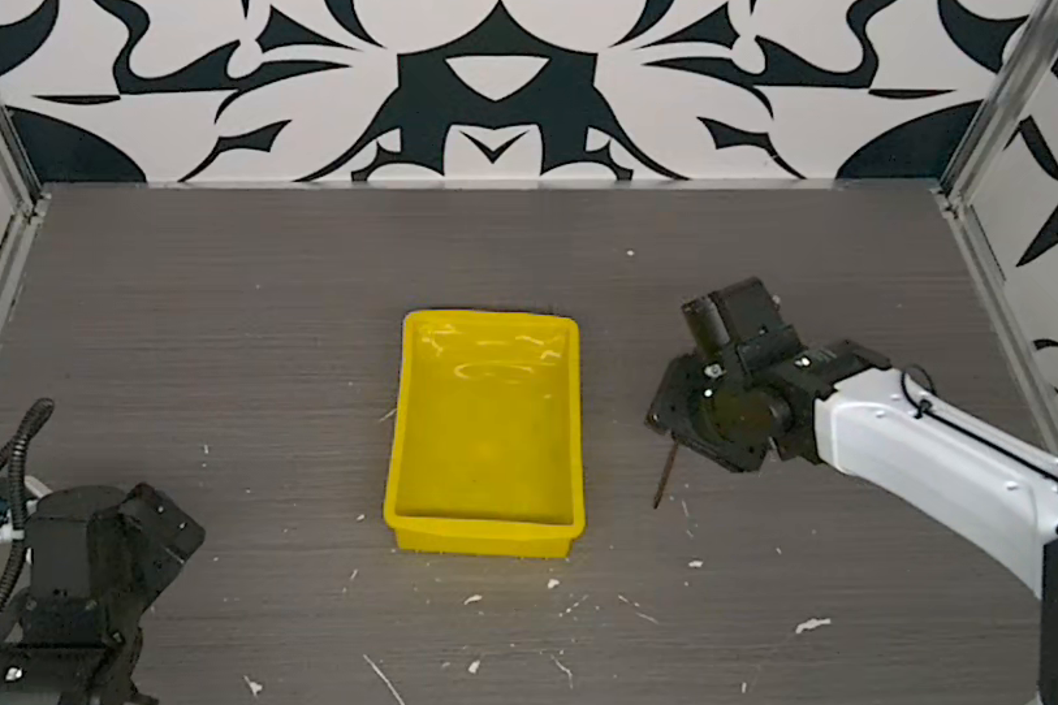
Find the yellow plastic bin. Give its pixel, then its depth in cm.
(483, 459), 99.2 cm
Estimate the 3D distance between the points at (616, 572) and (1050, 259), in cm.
63.7
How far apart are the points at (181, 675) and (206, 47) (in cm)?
67.3
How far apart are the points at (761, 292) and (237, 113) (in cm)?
70.6
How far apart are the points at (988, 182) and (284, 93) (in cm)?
88.4
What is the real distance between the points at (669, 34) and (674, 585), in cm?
60.6
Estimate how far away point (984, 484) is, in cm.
53.0
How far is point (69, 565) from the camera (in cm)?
61.4
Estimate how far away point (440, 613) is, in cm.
89.9
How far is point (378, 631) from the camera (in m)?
0.885
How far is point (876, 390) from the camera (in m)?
0.624
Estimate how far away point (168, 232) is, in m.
1.265
